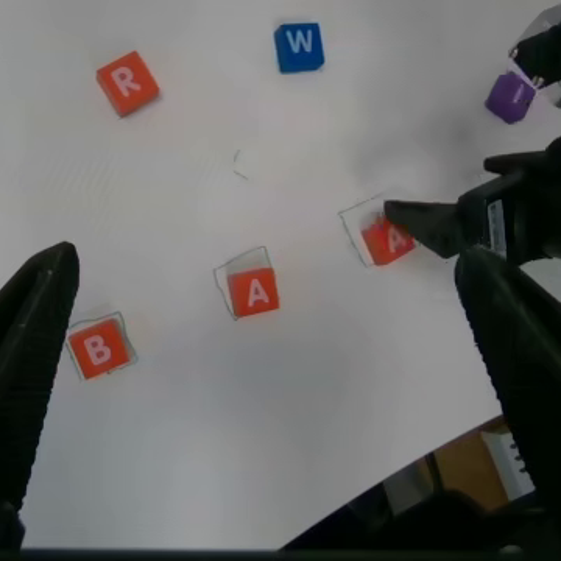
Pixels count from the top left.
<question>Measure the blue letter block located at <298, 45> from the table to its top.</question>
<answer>0.017 m</answer>
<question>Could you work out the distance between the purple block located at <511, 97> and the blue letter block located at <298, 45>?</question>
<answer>0.188 m</answer>
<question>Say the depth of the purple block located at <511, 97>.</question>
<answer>0.404 m</answer>
